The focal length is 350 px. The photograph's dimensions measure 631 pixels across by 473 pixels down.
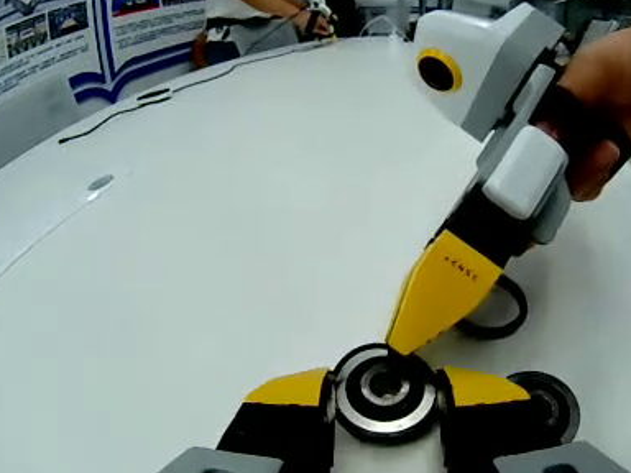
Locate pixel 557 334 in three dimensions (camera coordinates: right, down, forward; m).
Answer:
(0.124, 0.055, 0.146)

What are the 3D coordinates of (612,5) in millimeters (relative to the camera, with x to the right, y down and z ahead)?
(4318, -3506, 2907)

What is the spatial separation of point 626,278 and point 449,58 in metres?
0.182

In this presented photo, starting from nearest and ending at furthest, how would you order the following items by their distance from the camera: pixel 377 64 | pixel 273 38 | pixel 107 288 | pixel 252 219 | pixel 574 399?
pixel 574 399, pixel 107 288, pixel 252 219, pixel 377 64, pixel 273 38

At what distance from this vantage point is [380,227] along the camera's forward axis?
0.796ft

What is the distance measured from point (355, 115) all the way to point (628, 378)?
0.427 m

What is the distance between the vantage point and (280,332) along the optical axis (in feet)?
0.594

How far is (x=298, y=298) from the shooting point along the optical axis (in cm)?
20.0

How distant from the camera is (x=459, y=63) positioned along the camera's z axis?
143 millimetres

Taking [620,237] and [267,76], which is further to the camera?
[267,76]

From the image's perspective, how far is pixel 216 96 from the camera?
0.667m

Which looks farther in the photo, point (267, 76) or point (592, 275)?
point (267, 76)

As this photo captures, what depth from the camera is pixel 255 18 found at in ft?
4.239

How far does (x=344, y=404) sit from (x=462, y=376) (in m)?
0.050

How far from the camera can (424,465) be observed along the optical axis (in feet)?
0.370

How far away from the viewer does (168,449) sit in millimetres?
130

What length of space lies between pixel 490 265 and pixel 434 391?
55 millimetres
